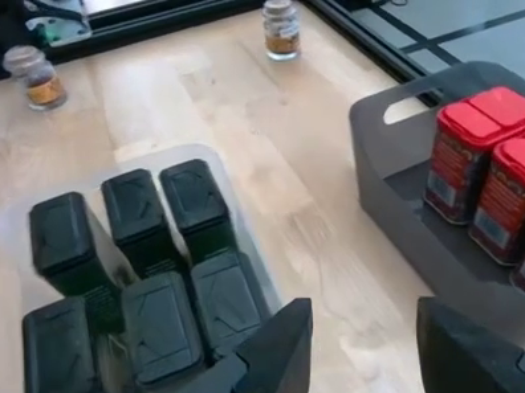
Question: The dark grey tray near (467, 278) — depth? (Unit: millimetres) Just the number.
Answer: 244

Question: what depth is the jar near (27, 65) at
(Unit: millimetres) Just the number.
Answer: 443

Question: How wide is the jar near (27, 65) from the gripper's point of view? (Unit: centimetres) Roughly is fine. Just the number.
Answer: 4

